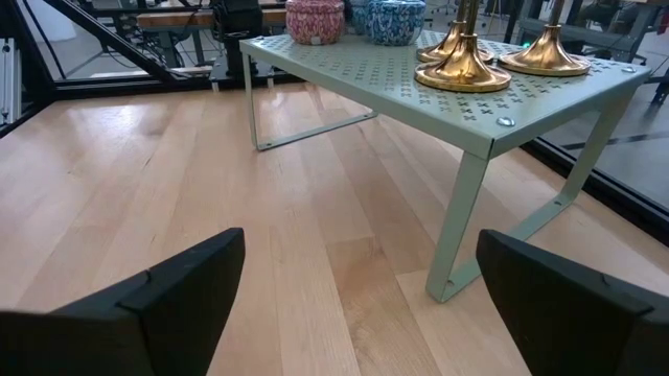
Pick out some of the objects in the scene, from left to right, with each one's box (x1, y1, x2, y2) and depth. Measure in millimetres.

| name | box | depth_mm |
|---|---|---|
| brass candlestick | [414, 0, 511, 92] | 227 |
| brass candlestick | [417, 1, 494, 64] | 285 |
| brass candlestick | [499, 0, 591, 76] | 255 |

